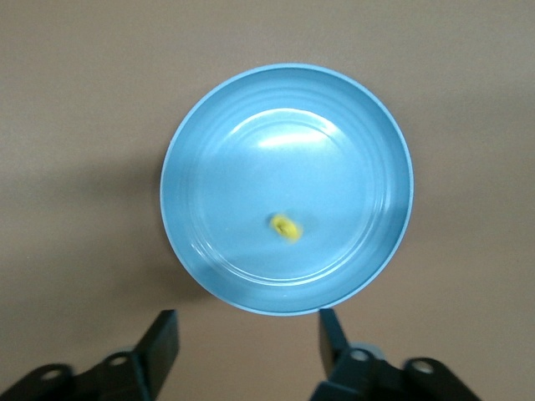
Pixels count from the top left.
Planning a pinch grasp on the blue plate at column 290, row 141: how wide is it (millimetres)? 196
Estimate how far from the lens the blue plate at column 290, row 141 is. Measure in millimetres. 260
